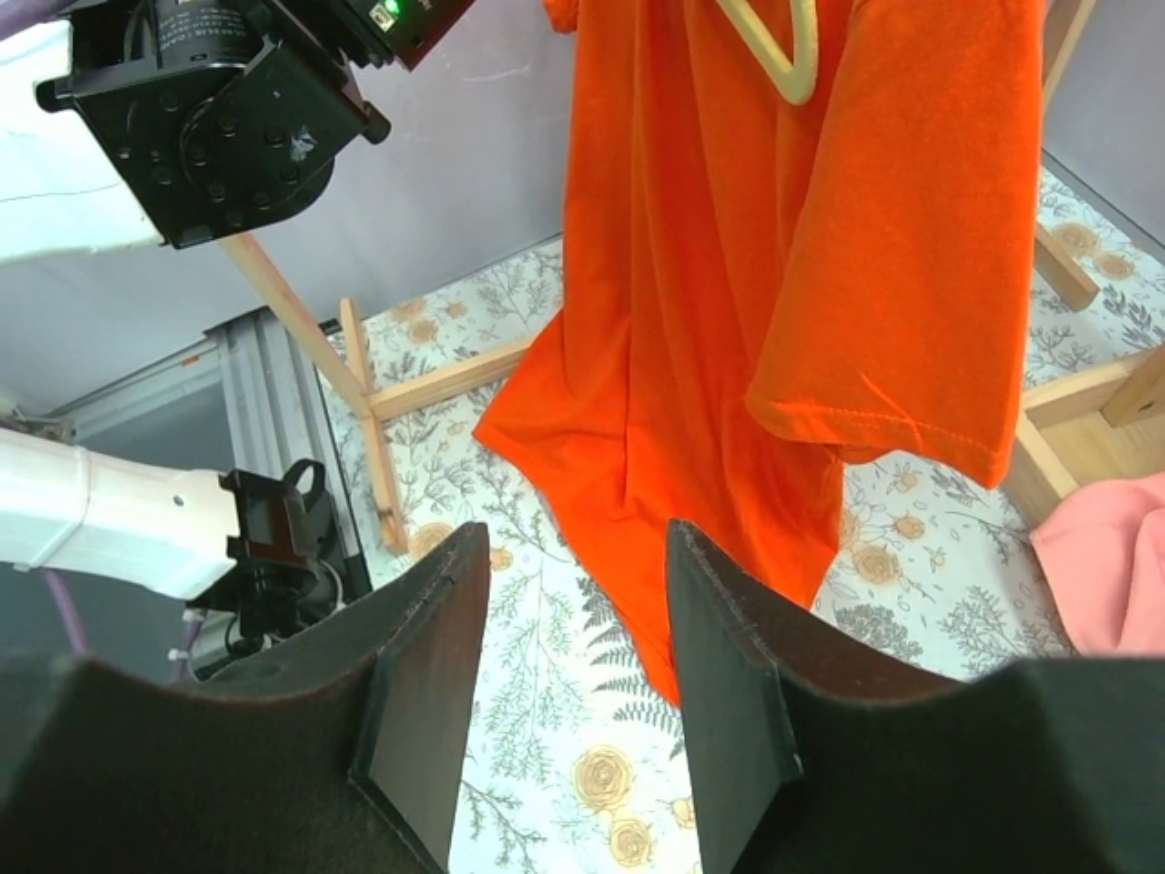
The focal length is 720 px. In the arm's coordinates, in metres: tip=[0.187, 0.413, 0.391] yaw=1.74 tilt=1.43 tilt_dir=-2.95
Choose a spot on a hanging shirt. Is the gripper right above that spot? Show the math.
Hanging shirt: at (729, 274)
Where the gripper would land: (671, 775)
Gap right in the picture: about 0.058 m
Gap up in the picture: about 0.246 m
Picture right, in the arm's axes = (cos(yaw), sin(yaw)) = (cos(1.74), sin(1.74)) = (-0.168, 0.986)
Picture up, in the arm's axes = (-sin(yaw), cos(yaw)) = (-0.986, -0.168)
Move = gap right * picture right + gap up * picture up = 0.058 * (-0.168, 0.986) + 0.246 * (-0.986, -0.168) = (-0.252, 0.016) m
Goal = tip + move = (0.187, 0.413) + (-0.252, 0.016) = (-0.065, 0.429) m
Distance to move = sqrt((-0.252)^2 + 0.016^2) = 0.253 m
Lined up (within 0.02 m)? 0.253 >= 0.02, so no
